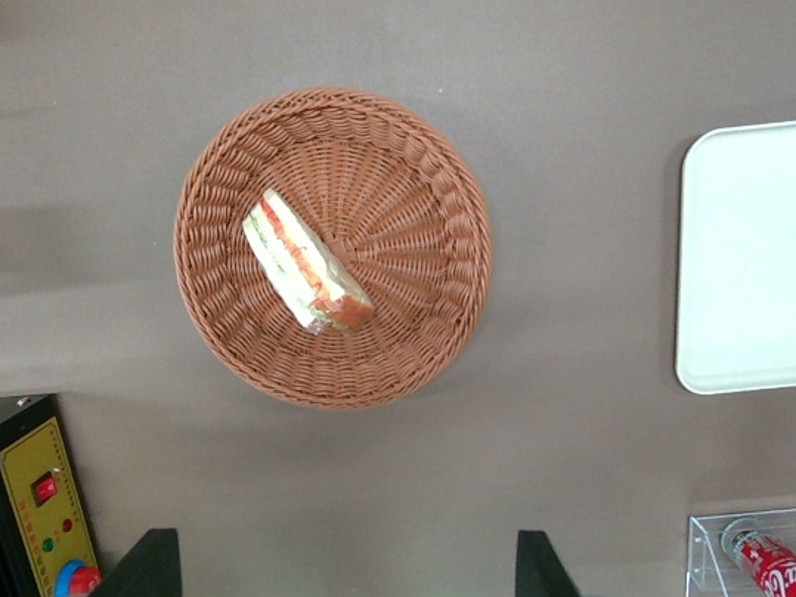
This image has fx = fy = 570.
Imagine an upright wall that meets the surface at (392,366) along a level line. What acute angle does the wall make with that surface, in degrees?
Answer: about 46 degrees
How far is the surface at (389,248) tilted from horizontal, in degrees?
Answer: about 1 degree
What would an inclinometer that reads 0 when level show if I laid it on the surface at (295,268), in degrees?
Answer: about 42 degrees
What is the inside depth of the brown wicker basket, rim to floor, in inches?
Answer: about 1.8 in
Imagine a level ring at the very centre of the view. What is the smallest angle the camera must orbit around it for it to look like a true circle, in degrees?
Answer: about 11 degrees
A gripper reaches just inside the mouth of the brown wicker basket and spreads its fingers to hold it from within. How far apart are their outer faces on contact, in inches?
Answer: about 10.9 in
